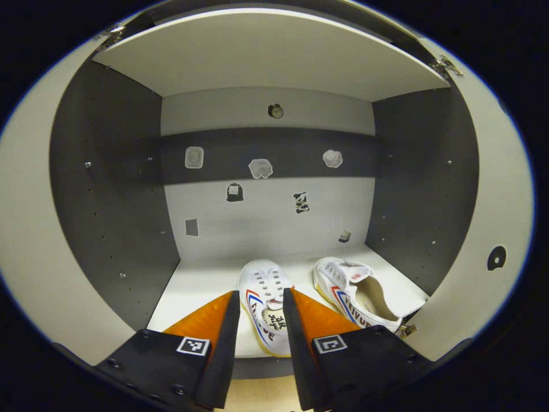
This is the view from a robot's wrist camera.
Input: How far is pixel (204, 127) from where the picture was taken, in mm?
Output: 309
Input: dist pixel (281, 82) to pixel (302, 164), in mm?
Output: 205
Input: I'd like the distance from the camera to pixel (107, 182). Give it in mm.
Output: 153
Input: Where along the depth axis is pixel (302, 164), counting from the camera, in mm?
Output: 375
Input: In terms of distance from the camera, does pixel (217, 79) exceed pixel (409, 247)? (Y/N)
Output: N
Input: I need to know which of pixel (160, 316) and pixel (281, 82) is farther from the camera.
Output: pixel (281, 82)
